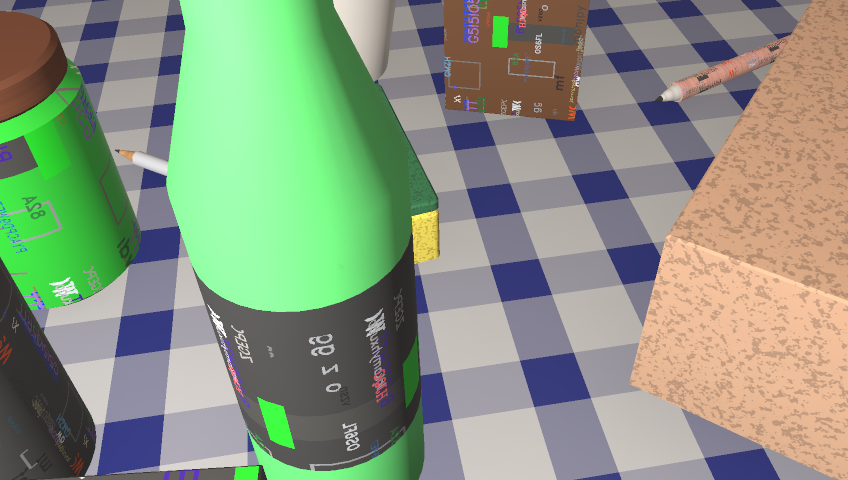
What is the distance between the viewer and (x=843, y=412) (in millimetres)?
258

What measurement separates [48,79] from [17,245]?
2.75 inches

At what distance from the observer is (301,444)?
234 millimetres

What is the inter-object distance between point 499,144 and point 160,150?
185 mm

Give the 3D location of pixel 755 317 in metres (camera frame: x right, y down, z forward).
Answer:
(0.107, 0.025, 0.254)

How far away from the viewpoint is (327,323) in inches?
7.75

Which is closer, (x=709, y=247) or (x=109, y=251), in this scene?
(x=709, y=247)

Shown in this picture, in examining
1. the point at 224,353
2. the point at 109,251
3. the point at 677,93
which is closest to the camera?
the point at 224,353

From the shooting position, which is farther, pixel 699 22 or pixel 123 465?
pixel 699 22

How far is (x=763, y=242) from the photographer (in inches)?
9.86

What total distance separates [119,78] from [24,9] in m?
0.132

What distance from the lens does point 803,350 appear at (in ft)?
0.825

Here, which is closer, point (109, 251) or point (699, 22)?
point (109, 251)

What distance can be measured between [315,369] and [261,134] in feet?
0.233

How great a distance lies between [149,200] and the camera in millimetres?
401

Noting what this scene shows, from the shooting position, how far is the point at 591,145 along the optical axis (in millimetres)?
423

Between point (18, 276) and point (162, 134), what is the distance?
0.138m

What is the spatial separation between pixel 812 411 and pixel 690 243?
0.074 m

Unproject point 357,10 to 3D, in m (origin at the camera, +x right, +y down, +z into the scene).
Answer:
(-0.036, -0.124, 0.424)

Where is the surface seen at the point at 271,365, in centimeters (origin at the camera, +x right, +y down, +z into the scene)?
(-4.0, 3.3, 20.8)

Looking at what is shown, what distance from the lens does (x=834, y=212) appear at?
0.852 feet

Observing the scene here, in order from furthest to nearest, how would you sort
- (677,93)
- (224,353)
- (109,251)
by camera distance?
(677,93)
(109,251)
(224,353)

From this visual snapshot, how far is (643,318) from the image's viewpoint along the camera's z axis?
13.20 inches
